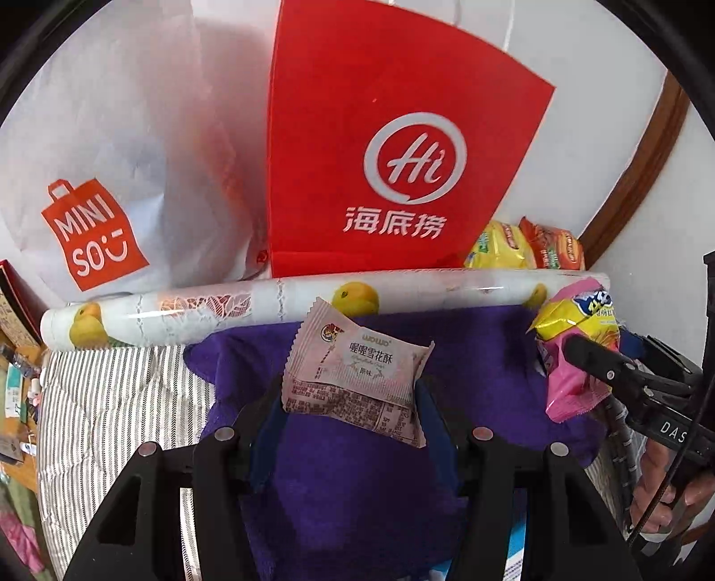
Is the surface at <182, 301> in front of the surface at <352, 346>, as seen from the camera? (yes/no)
no

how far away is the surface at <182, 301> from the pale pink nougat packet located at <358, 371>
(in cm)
15.7 cm

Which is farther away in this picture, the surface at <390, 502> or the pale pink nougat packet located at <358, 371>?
the surface at <390, 502>

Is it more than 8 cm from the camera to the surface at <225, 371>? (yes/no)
yes

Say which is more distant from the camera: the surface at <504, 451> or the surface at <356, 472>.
the surface at <356, 472>

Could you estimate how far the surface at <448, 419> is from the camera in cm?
8.3 cm

